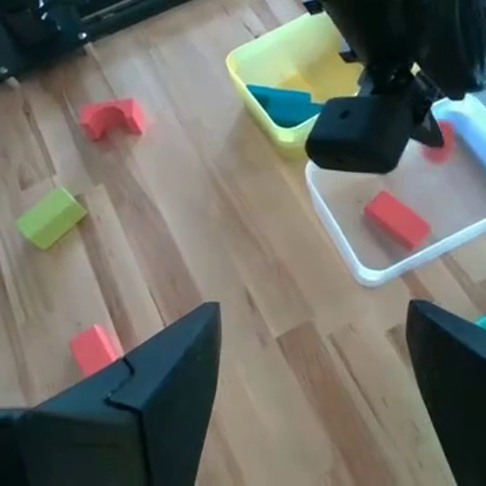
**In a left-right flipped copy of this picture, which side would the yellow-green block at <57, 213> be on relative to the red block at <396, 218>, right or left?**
Right.

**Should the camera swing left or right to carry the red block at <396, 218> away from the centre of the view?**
Left.

